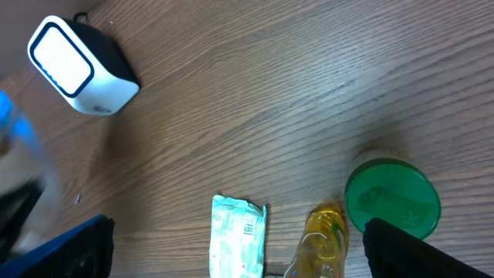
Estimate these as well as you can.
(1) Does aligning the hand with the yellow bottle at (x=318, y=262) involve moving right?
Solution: yep
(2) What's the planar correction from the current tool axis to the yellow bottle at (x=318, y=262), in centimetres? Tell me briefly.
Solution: The gripper should go 6.1 cm right and 11.1 cm down.
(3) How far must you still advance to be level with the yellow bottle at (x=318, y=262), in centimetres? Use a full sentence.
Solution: In the pointing direction, the distance still to close between the jaws and the yellow bottle at (x=318, y=262) is 7.5 cm.
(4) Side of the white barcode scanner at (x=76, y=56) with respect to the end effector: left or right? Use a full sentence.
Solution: Relative to the gripper, the white barcode scanner at (x=76, y=56) is on the left.
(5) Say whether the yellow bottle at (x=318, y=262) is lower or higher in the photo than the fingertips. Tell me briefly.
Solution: The yellow bottle at (x=318, y=262) is lower in the photo.
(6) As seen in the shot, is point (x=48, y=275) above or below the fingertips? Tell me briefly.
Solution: Point (x=48, y=275) appears below the fingertips in the shot.
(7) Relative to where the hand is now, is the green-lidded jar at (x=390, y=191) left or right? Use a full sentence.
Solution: The side of the gripper that the green-lidded jar at (x=390, y=191) is on is the right.
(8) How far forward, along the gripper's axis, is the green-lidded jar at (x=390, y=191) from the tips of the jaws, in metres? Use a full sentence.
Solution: Looking down the gripper's axis, the fingertips are behind the green-lidded jar at (x=390, y=191) by 0.086 m.
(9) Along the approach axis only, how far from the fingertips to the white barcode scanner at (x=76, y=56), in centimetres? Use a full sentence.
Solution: The fingertips would draw level with the white barcode scanner at (x=76, y=56) after a forward move of 26.8 cm.
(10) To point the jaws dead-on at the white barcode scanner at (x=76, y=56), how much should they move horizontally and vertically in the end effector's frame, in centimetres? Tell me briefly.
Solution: Move 22.4 cm left and 3.3 cm up.
